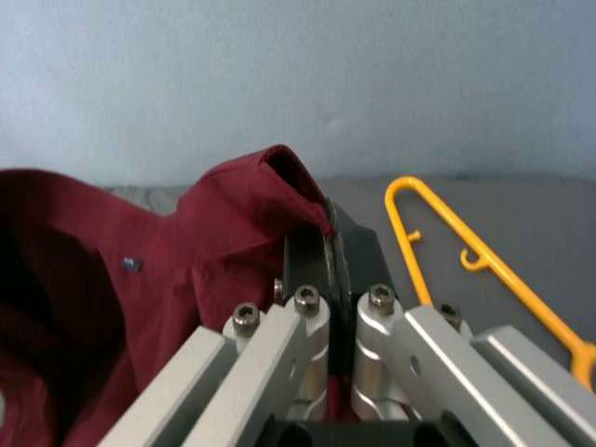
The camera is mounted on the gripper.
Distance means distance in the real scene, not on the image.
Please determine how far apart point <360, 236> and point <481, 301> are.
0.221 meters

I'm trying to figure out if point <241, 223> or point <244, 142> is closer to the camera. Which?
point <241, 223>

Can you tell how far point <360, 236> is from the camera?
0.118 meters

